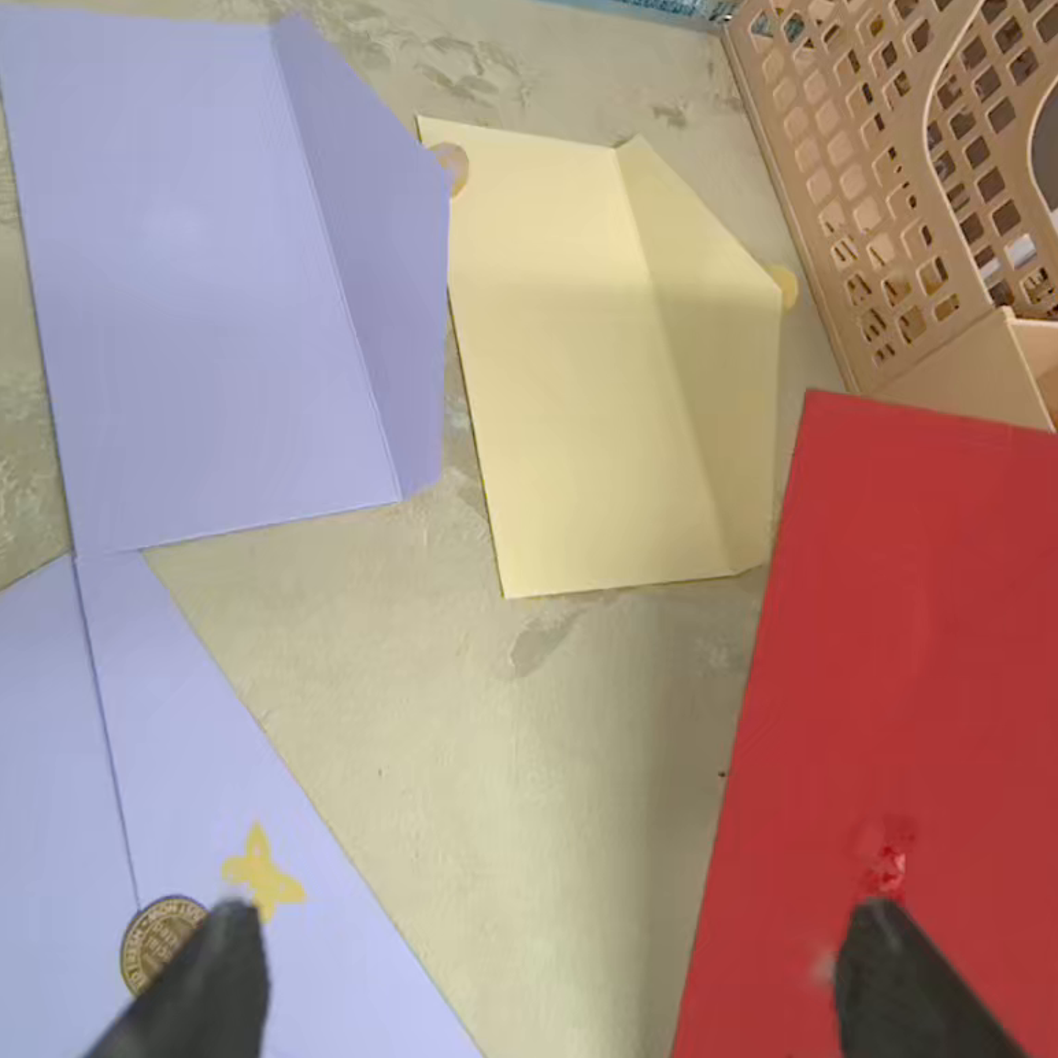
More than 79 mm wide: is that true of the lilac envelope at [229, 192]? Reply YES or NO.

YES

